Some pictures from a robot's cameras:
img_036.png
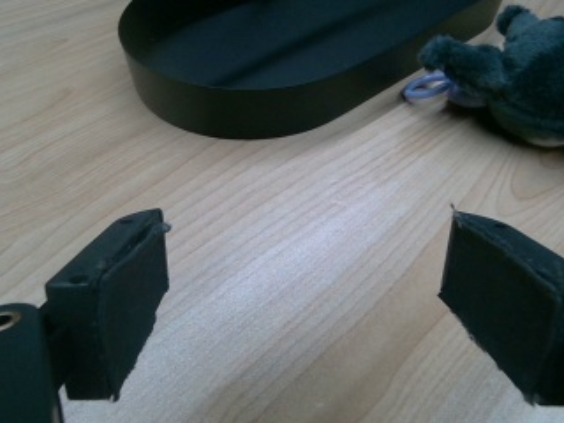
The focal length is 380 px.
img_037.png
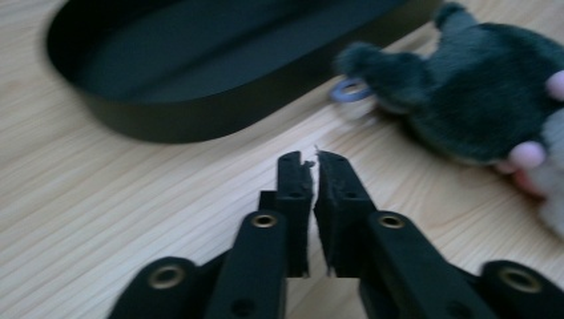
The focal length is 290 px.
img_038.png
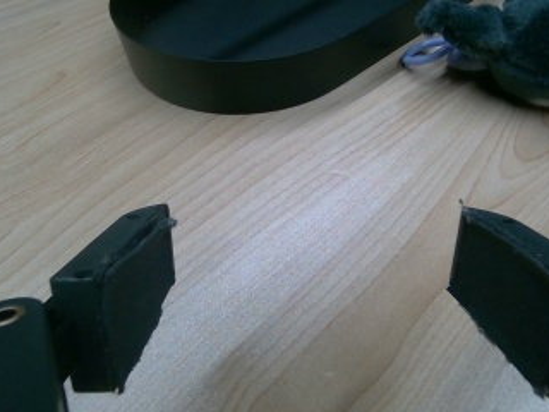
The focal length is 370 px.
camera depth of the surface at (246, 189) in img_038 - 6.5 inches.
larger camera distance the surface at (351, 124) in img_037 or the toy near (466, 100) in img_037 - The surface at (351, 124) in img_037.
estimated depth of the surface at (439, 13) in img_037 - 6.5 inches.
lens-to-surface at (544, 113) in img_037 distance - 4.2 inches.
